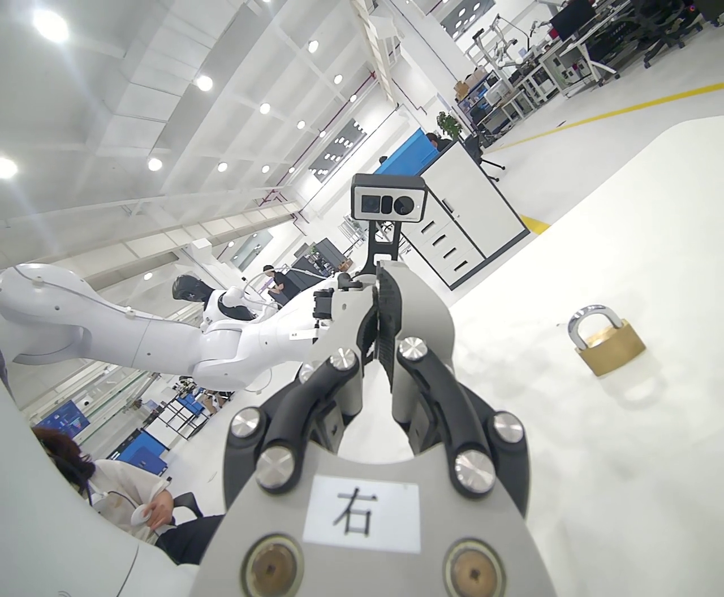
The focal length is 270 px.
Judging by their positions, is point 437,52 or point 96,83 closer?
point 96,83

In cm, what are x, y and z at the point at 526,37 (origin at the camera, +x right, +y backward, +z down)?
(279.8, -445.1, -432.6)

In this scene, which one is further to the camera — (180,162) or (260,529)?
(180,162)

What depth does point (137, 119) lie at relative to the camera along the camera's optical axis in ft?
9.41

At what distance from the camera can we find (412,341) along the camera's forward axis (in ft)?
0.30

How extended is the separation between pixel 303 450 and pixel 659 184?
0.48 meters

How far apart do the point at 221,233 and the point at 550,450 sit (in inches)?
234.86

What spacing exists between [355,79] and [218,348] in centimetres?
653.2

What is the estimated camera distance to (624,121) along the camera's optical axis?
214.3cm

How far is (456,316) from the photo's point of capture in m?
0.47

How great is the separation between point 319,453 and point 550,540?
0.685 feet

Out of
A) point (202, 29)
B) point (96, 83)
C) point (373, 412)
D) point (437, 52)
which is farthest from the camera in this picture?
point (437, 52)

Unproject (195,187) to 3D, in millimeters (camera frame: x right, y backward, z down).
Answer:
(-2881, -4417, -1618)

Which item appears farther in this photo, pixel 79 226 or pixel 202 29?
pixel 79 226

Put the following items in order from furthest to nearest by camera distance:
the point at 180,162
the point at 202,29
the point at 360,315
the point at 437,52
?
the point at 437,52 > the point at 180,162 > the point at 202,29 > the point at 360,315

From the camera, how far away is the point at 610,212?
0.35 meters

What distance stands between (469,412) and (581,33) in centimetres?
537.6

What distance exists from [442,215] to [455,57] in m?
4.30

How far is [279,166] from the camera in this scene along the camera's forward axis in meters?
5.80

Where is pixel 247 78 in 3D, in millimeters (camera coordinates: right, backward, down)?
(-1624, -3527, -2793)

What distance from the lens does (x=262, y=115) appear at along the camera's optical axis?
434.2 cm

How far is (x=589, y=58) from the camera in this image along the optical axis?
129.03 inches

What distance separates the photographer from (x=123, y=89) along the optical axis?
8.233 ft
